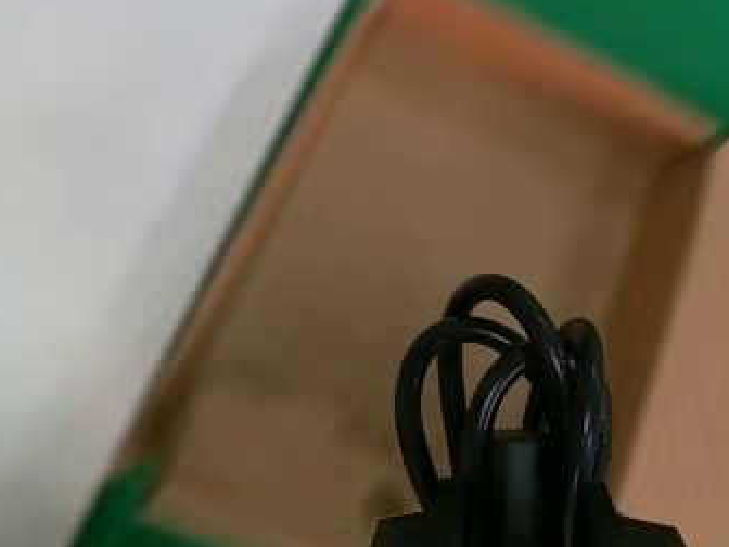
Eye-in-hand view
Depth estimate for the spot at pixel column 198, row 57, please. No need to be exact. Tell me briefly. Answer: The spot at pixel column 198, row 57 sits 39 cm from the camera.
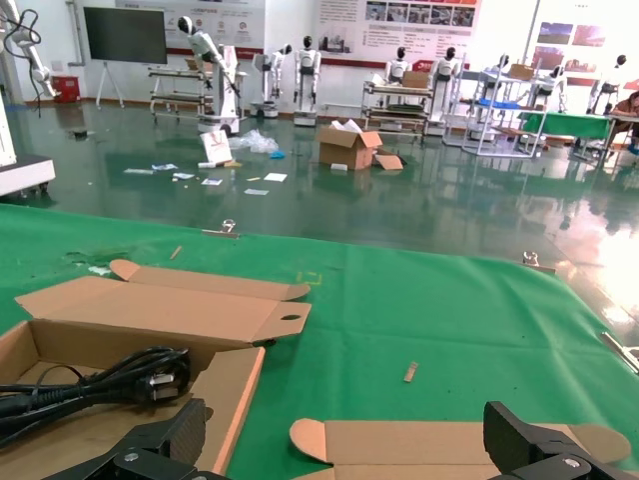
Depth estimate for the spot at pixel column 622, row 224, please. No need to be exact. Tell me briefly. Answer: The spot at pixel column 622, row 224 sits 293 cm from the camera.
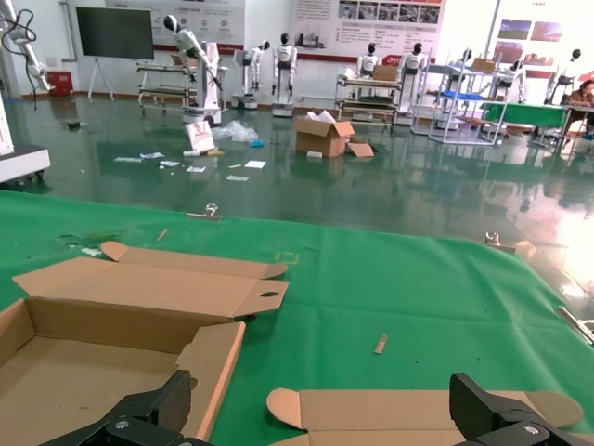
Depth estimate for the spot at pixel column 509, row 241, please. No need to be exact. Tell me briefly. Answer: The spot at pixel column 509, row 241 sits 231 cm from the camera.
